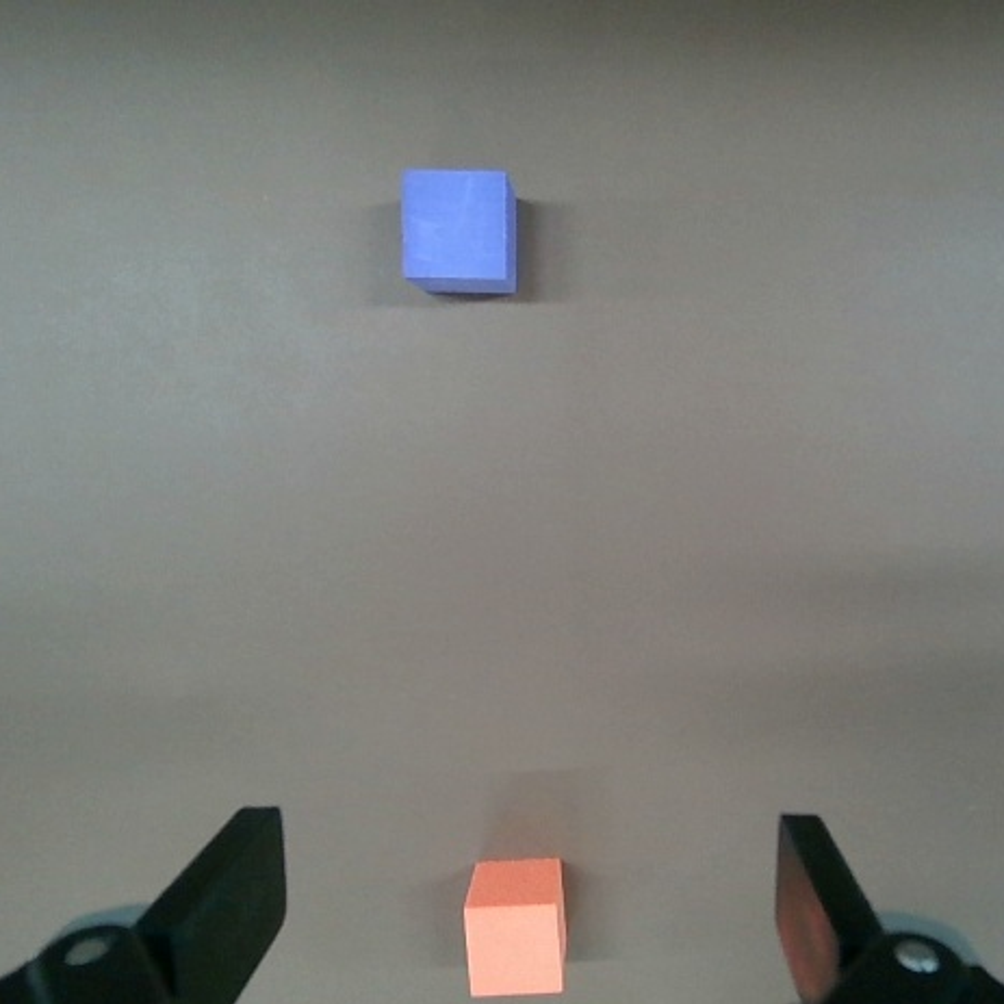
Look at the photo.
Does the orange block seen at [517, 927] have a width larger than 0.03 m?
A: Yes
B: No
A
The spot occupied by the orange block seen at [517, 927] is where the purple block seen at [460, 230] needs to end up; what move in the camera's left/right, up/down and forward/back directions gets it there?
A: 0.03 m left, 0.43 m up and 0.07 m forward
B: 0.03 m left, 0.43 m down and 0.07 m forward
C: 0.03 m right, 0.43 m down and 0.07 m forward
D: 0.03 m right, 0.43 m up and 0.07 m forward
C
